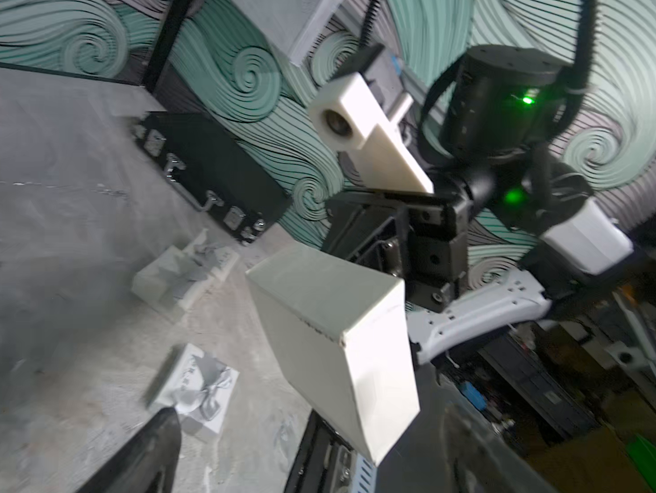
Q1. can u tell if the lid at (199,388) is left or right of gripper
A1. left

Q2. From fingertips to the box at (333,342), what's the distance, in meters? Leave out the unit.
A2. 0.022

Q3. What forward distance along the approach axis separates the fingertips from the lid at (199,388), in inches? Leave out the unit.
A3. 6.6

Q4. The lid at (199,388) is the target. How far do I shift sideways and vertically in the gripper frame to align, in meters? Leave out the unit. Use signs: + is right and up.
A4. -0.122, -0.194

